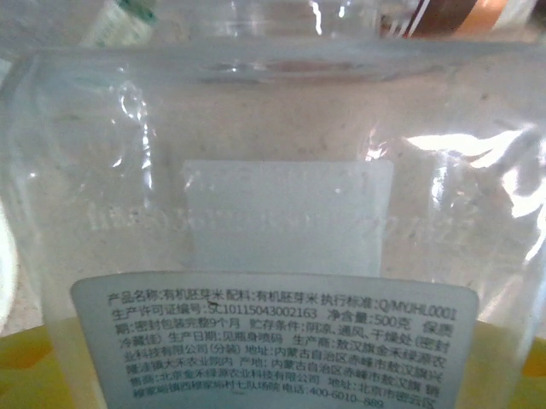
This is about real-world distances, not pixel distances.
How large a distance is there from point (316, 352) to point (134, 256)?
0.504 ft

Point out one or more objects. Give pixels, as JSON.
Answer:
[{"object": "clear plastic container", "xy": [281, 213]}]

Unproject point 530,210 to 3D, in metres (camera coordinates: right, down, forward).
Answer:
(0.120, 0.003, 0.153)

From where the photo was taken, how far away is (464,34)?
0.120 meters

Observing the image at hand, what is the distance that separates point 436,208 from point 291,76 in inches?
3.72

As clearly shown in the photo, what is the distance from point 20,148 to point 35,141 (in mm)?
11

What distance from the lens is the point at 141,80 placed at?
0.550ft

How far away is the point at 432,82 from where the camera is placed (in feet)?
0.494

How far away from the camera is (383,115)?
156mm

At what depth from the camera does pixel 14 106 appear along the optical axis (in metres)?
0.175

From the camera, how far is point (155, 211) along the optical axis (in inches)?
6.96

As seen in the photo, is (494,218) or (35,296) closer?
(494,218)

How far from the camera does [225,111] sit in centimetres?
16.7

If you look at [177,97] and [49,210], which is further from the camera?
[49,210]

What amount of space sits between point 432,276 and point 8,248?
23.8 centimetres

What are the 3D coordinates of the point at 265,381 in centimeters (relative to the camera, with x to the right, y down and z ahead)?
(-0.1, 3.3, 6.1)

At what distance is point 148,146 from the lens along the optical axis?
17.3cm

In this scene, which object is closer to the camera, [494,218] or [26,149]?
[494,218]
